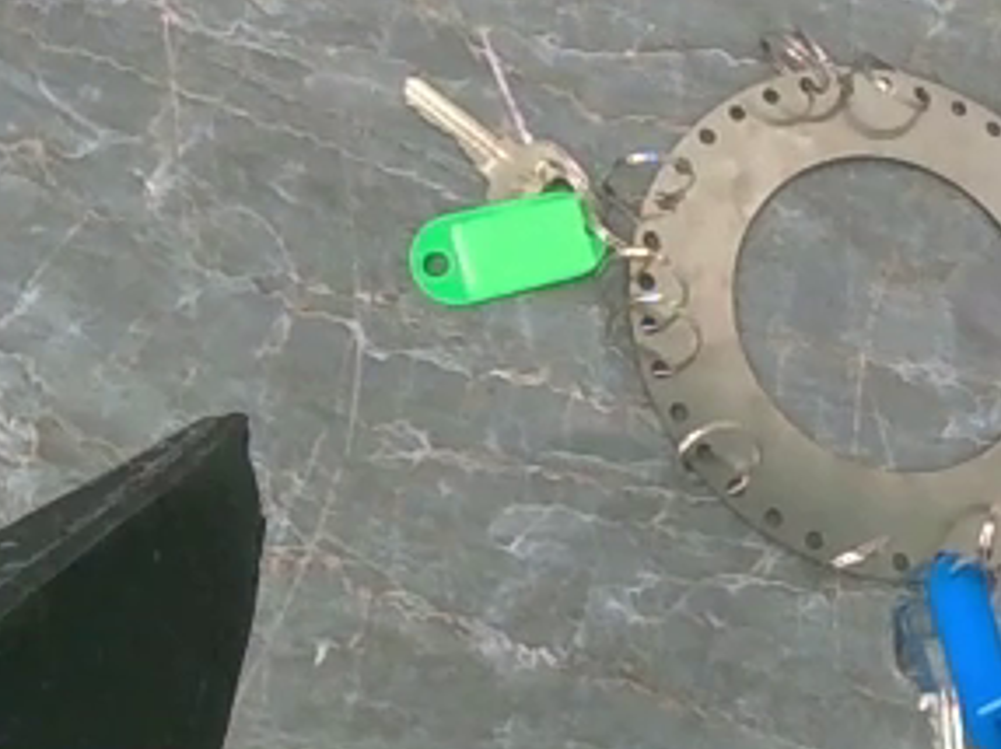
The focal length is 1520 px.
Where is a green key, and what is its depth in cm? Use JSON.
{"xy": [502, 250], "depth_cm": 36.5}
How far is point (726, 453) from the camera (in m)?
0.36
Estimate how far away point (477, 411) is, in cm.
35.3
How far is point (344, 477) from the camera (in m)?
0.34
